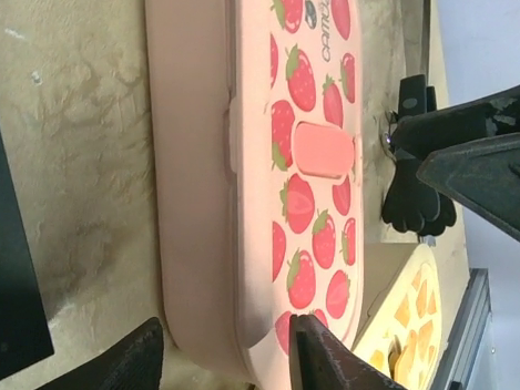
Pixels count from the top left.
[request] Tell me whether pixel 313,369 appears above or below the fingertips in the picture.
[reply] below
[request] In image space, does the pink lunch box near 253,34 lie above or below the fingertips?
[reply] above
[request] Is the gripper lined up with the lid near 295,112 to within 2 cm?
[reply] no
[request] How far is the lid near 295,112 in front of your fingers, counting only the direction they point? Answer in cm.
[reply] 6.7 cm
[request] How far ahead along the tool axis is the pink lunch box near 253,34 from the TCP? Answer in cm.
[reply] 6.7 cm
